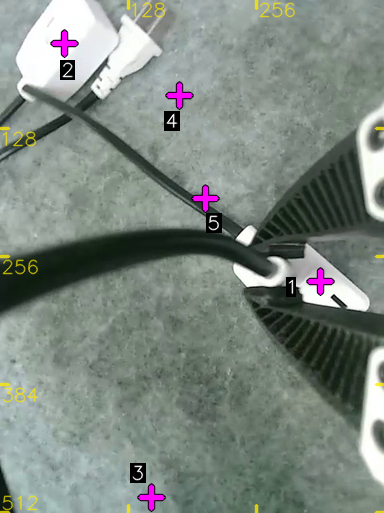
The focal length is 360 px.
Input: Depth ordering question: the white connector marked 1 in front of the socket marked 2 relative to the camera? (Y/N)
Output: Y
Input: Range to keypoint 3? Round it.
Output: ~16 centimeters
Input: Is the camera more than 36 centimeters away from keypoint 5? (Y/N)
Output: N
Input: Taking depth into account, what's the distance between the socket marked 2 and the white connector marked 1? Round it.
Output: ~15 centimeters
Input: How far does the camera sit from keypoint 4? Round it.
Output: ~17 centimeters
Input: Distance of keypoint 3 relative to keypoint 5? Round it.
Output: ~14 centimeters
